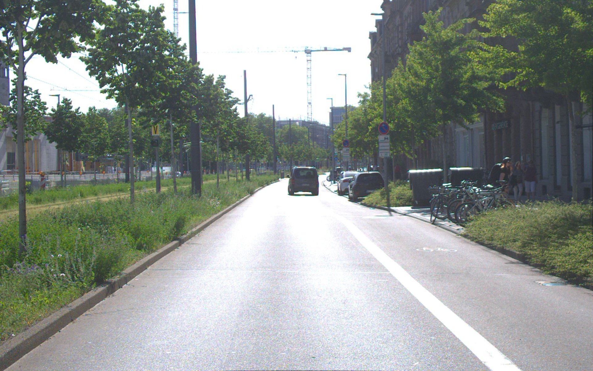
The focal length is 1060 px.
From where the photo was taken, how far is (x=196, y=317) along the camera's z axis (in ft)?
36.7

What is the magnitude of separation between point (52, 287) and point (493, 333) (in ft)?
15.3

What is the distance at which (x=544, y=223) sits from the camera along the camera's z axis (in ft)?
66.1

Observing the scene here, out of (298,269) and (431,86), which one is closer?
(298,269)

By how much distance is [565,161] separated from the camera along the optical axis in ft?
141

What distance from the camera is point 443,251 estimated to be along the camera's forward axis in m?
20.7

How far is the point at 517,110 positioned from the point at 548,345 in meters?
42.3

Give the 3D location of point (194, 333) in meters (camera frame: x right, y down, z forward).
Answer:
(-0.96, 1.43, 10.10)

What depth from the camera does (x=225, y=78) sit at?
4441 centimetres

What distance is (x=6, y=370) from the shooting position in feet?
26.0

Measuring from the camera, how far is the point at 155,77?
906 inches

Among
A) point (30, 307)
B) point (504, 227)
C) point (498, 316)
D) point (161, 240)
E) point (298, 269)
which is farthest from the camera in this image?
point (504, 227)

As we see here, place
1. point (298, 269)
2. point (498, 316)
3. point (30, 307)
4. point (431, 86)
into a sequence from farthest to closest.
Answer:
point (431, 86) → point (298, 269) → point (498, 316) → point (30, 307)

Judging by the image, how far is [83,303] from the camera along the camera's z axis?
1137cm

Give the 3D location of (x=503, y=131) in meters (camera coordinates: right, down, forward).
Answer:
(11.37, -2.71, 57.60)

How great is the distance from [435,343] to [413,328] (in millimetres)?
956

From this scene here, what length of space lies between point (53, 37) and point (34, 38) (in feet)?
2.61

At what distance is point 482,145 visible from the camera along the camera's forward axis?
64522mm

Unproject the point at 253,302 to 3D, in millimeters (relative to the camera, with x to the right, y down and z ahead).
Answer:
(-486, 1413, 12488)

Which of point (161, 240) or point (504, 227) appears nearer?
point (161, 240)

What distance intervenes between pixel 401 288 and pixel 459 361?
5543mm

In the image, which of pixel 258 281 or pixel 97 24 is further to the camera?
pixel 258 281

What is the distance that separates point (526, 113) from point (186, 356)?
136ft
